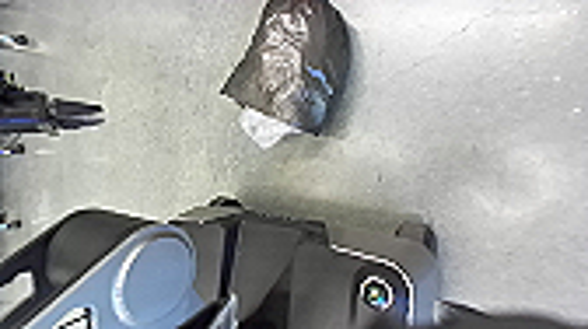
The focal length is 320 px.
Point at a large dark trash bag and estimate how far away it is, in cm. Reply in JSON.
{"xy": [285, 82], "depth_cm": 73.5}
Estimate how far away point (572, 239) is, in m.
0.615
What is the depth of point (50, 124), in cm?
52.5
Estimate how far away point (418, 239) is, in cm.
64.7
